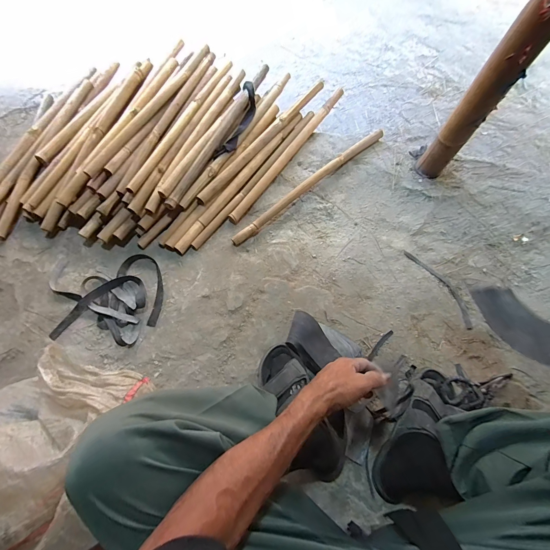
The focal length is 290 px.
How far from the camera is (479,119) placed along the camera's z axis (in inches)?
30.13

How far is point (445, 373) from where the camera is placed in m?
0.727

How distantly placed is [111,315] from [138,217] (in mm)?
298

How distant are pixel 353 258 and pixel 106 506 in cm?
75.9

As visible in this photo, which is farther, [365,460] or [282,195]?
[282,195]

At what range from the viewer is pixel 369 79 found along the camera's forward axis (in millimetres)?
1758

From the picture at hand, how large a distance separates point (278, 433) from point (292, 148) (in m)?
0.918

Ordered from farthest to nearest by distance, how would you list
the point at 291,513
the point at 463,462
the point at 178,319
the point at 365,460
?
the point at 178,319 > the point at 365,460 > the point at 463,462 > the point at 291,513

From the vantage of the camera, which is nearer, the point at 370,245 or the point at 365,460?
the point at 365,460

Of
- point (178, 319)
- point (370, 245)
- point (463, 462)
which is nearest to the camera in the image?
point (463, 462)

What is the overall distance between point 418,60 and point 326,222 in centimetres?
173.2

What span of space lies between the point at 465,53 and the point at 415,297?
2130 mm

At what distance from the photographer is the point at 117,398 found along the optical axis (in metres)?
0.613

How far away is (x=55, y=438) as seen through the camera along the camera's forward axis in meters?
0.565

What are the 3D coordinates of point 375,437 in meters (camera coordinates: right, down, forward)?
(0.239, 0.385, 0.684)

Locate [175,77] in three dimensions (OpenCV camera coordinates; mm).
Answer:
(-351, -695, 1018)

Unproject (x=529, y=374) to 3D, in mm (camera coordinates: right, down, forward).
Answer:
(644, 251, 732)

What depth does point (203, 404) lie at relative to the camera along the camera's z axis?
0.415m

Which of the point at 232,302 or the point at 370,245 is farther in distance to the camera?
the point at 370,245

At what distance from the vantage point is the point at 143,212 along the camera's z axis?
85.0 centimetres

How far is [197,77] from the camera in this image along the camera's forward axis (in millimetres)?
1033

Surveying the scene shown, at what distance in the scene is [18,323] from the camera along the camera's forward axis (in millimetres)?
785

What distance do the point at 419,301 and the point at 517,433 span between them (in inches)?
16.66
